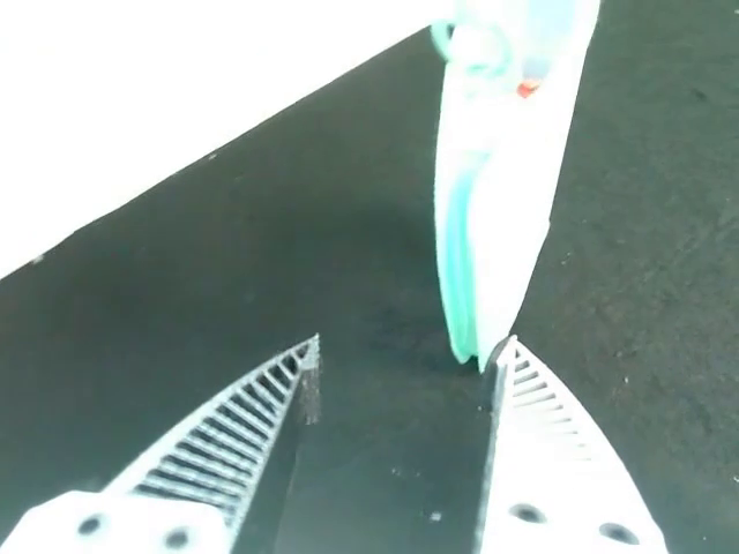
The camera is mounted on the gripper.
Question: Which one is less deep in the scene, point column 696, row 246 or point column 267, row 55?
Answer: point column 696, row 246

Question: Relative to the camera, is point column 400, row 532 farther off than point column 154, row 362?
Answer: no

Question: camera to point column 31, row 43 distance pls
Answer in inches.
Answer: ~14 inches

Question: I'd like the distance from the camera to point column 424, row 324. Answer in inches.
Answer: ~16 inches

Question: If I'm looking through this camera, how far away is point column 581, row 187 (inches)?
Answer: ~16 inches

